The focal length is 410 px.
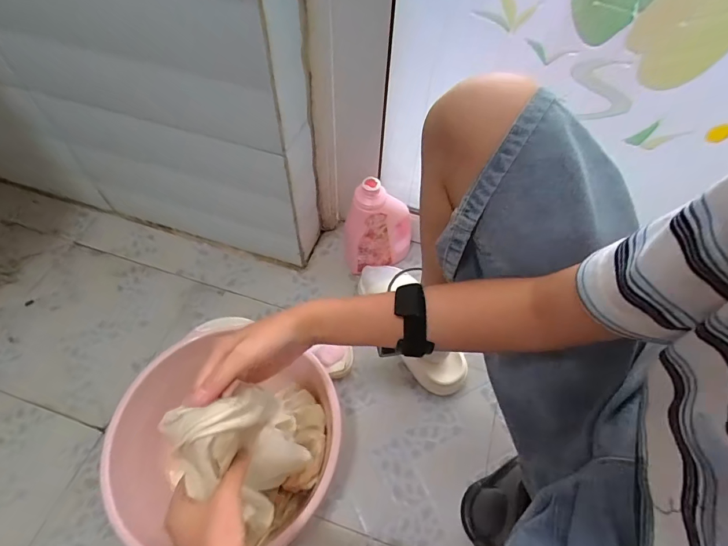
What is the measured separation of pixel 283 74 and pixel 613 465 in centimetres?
58.8

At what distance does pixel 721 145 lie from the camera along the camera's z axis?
51.2cm

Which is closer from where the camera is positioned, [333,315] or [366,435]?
[333,315]

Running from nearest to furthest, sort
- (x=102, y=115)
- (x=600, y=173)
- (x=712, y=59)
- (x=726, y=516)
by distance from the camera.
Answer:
(x=726, y=516) → (x=600, y=173) → (x=712, y=59) → (x=102, y=115)

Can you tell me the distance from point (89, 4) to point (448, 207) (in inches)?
19.20

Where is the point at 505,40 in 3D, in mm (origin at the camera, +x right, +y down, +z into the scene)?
(184, -302, 530)

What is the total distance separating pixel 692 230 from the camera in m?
0.23

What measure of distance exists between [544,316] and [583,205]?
102 millimetres

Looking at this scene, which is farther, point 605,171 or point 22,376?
point 22,376

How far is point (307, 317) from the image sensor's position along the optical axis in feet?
1.26

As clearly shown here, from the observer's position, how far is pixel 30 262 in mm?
827

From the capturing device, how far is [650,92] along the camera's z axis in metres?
0.49

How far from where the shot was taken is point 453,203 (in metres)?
0.43

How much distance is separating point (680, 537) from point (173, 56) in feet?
2.15

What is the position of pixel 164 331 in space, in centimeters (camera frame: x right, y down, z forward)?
(-37.2, 10.8, 75.8)

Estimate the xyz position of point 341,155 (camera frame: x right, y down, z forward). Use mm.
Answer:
(-40, -205, 712)

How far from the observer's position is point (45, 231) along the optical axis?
86.6cm

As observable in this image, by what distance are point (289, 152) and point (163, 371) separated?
39.5cm

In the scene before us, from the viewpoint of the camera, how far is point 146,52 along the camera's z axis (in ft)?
1.69

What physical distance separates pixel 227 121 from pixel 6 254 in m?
0.62

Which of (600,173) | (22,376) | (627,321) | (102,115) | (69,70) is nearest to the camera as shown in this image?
(627,321)

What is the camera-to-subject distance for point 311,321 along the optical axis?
38.3 centimetres

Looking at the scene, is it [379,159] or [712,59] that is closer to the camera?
[712,59]
